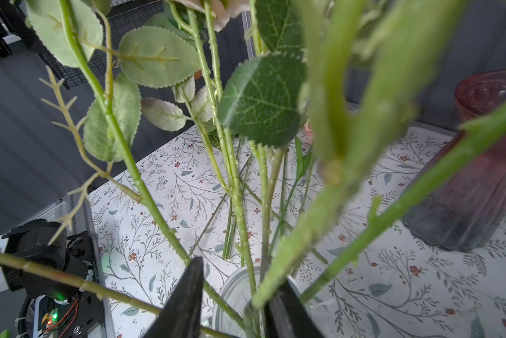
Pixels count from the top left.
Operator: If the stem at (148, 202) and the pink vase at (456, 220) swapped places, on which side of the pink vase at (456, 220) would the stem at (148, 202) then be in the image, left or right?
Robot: right
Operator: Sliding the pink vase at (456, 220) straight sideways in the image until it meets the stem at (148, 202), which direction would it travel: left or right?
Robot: left
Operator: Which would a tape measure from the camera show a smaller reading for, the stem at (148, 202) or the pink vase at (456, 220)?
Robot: the stem
